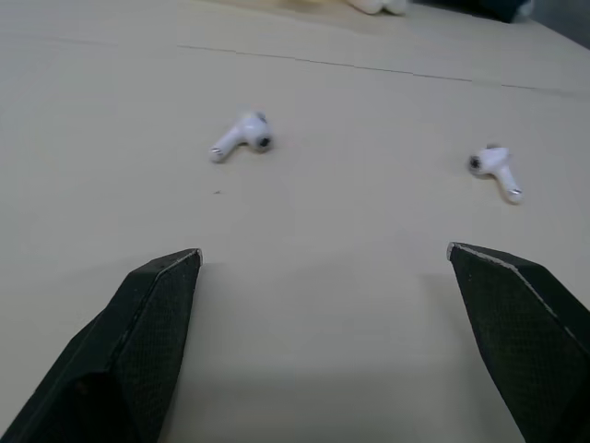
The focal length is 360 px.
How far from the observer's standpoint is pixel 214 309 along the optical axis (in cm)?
9.8

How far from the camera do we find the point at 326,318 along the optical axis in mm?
101

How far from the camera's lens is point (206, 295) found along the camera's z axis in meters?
0.101

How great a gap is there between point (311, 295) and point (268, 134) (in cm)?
7.7

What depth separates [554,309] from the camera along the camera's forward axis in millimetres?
64

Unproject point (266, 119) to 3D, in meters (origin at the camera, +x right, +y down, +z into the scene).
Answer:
(-0.015, -0.051, 0.176)

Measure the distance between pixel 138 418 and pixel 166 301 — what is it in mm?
22

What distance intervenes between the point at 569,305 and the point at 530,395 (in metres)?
0.019

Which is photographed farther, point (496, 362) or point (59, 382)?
point (496, 362)

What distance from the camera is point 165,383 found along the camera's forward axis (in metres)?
0.073

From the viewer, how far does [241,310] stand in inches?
3.91

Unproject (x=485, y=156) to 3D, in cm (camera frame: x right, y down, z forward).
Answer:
(8.8, -3.1, 16.7)

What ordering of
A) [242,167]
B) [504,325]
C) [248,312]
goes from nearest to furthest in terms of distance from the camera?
[504,325], [248,312], [242,167]

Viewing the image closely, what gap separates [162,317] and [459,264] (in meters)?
0.076

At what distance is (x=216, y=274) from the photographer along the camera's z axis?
0.106 metres

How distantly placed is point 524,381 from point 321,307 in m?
0.050

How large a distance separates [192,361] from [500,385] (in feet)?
0.233

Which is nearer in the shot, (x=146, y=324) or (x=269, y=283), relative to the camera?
(x=146, y=324)

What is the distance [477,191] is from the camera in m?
0.166

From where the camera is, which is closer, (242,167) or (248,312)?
(248,312)

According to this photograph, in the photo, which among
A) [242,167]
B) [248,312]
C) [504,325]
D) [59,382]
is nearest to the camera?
[59,382]

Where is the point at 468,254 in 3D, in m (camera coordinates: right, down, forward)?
(0.045, 0.008, 0.094)

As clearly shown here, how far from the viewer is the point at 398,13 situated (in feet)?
1.212
